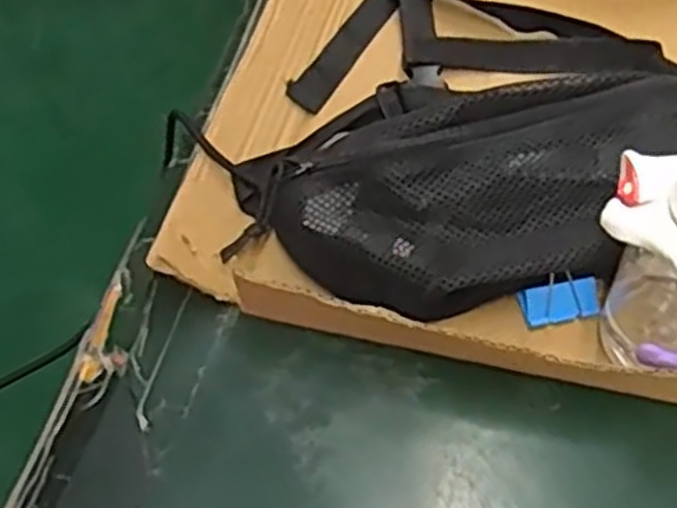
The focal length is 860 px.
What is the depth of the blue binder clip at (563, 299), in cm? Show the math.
Opposite edges: (520, 308), (599, 294)
Real span: about 4.5 cm
Span in the image = sqrt((599 - 520)^2 + (308 - 294)^2) = 80 px
Distance = focal length * real span / span in the image = 860 * 4.5 / 80 = 48.4 cm
